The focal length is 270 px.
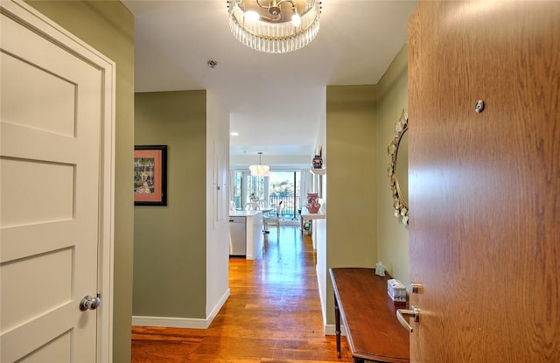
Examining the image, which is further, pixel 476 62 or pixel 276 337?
pixel 276 337

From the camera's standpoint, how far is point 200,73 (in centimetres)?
234

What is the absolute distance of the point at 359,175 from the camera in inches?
103

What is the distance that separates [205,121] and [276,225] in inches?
281

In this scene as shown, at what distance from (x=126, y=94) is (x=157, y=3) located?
51 cm

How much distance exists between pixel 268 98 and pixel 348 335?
2.35 m

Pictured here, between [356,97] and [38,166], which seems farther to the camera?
[356,97]

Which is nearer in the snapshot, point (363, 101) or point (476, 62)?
point (476, 62)

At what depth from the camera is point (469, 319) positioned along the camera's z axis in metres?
0.69

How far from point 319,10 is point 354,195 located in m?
1.70

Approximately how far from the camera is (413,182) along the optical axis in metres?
1.08

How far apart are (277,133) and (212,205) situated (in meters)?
2.33

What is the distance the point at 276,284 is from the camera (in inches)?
155

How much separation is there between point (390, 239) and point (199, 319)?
6.62ft

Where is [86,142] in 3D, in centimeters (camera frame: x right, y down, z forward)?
(-85, -17, 118)

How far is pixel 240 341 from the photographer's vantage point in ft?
8.13

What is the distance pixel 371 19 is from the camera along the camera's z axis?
5.17 feet

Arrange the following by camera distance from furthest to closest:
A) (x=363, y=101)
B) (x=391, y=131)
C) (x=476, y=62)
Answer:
(x=363, y=101) → (x=391, y=131) → (x=476, y=62)

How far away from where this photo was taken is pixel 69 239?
3.63 ft

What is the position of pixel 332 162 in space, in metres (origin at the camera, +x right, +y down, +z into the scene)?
(0.51, -0.19, 2.63)

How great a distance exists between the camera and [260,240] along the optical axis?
5918mm

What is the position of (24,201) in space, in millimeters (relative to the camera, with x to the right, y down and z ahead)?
(-888, 70, 942)

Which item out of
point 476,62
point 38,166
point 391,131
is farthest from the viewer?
point 391,131
